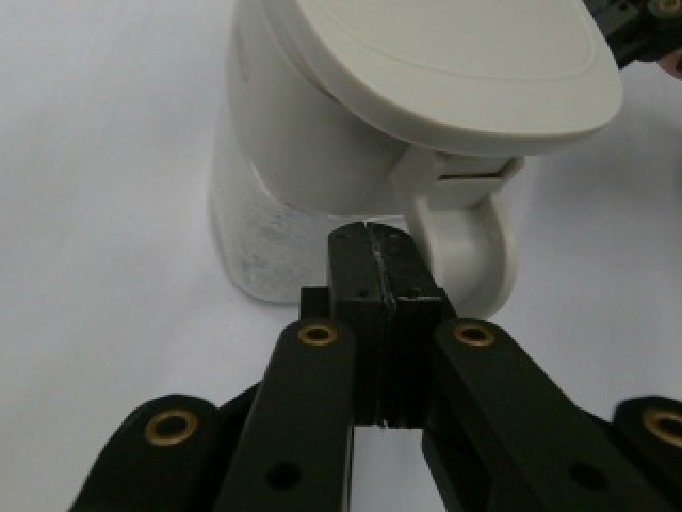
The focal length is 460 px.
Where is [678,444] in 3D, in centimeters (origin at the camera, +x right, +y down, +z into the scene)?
(4.1, 2.3, 5.7)

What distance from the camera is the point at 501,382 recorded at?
6.4 centimetres

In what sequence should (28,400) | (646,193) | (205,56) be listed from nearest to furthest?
1. (28,400)
2. (205,56)
3. (646,193)

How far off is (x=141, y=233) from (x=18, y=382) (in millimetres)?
63

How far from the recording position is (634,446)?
5.8 centimetres

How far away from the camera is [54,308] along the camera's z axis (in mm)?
148

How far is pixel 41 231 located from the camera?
0.517 ft

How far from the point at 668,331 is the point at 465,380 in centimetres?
22.5

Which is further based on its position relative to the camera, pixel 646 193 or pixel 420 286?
pixel 646 193

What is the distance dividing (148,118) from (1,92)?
55mm

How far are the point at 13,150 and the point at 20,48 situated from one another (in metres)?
0.05

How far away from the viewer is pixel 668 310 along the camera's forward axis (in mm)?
242

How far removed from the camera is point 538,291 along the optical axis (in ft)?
0.72

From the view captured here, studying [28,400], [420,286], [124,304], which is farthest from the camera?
[124,304]

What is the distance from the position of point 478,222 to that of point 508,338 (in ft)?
0.10

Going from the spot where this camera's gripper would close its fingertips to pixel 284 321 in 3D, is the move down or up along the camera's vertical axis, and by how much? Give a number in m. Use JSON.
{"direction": "down", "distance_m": 0.022}

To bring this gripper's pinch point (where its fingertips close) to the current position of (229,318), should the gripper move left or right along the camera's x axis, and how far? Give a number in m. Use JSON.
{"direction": "left", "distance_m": 0.045}

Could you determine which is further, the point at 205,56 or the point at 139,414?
the point at 205,56

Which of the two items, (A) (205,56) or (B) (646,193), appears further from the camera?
(B) (646,193)

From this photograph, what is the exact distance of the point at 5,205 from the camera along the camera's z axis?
0.516ft

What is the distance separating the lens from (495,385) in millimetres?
64

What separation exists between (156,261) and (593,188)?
233mm

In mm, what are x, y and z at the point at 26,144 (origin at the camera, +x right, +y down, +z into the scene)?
(-120, -43, 169)

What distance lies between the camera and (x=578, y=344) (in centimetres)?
21.3

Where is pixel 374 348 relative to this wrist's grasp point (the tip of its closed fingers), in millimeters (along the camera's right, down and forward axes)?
(1, 15, -28)

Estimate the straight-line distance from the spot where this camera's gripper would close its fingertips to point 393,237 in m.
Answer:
0.01

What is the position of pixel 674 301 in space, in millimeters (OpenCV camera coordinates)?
(172, 24, 246)
